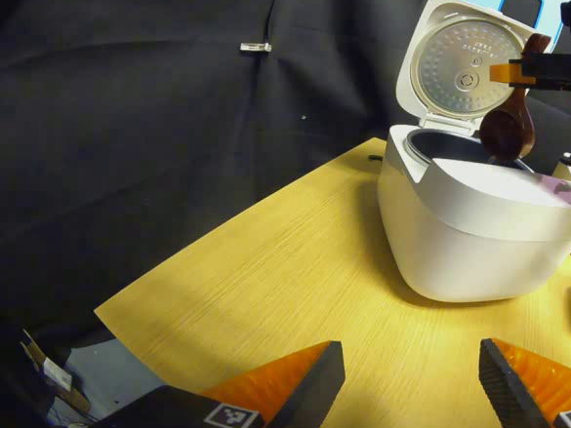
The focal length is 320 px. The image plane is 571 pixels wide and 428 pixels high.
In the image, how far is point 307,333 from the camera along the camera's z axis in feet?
0.982

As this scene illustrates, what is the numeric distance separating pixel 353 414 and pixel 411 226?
22.7 cm

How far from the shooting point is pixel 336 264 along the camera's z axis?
395 millimetres

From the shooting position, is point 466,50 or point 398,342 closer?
point 398,342

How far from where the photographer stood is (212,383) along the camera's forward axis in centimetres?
24.4

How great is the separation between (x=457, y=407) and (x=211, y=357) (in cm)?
23.6

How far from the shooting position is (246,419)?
0.264ft

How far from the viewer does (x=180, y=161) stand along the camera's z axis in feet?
2.682

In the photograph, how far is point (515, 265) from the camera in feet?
0.882

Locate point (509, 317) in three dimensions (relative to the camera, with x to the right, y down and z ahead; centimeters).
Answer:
(26.8, 15.7, 29.8)

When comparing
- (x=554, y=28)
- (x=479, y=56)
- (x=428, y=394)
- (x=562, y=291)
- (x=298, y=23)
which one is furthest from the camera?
(x=298, y=23)

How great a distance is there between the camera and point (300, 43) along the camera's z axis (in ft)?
2.606

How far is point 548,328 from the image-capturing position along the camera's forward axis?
271 mm

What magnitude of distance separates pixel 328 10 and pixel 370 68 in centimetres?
25.1

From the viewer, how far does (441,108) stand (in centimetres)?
44.0

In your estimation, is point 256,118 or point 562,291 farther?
point 256,118

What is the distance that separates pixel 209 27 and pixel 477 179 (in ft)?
2.486

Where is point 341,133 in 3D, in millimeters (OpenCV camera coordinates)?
(156, -275, 899)

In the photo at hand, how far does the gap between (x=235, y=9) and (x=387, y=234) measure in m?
0.754

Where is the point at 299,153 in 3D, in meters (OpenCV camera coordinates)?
(0.037, -0.213, 0.973)

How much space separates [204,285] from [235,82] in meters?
0.690

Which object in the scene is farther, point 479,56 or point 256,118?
point 256,118

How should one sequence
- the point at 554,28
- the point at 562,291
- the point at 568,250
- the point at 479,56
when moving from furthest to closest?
the point at 554,28 > the point at 479,56 > the point at 562,291 > the point at 568,250
